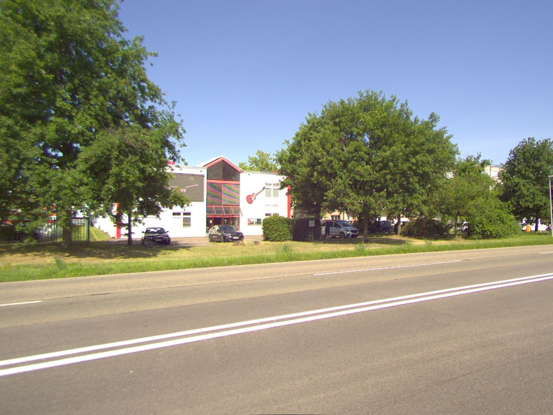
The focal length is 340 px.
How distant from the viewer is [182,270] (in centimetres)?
964

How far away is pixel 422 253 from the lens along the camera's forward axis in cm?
1345

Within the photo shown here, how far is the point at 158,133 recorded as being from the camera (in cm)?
1686

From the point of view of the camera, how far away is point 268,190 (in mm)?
43579

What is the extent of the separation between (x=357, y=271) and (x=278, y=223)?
19708 mm

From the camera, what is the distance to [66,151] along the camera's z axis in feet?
55.2

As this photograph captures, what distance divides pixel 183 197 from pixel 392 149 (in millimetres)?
14546

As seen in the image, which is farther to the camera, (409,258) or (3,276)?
(409,258)

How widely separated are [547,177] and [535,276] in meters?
37.1

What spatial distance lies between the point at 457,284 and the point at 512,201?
37.8 metres

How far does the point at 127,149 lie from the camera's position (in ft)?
53.4

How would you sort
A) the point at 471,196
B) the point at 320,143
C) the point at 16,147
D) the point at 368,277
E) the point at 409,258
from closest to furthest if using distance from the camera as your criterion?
the point at 368,277 → the point at 409,258 → the point at 16,147 → the point at 320,143 → the point at 471,196

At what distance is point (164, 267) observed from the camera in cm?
1023

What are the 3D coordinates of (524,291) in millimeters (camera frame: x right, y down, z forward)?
(4686, 1520, 6207)

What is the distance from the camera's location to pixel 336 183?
22.3 meters

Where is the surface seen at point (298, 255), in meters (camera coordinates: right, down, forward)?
(0.83, 1.71, 12.60)

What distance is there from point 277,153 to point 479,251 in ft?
64.7

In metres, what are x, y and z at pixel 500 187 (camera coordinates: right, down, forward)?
(26.17, -2.23, 38.56)

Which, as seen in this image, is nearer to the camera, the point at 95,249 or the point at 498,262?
the point at 498,262

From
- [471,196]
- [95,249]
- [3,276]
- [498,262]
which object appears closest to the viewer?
[3,276]

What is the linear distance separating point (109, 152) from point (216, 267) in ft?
33.8

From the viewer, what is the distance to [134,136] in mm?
16281

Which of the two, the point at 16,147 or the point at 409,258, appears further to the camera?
the point at 16,147
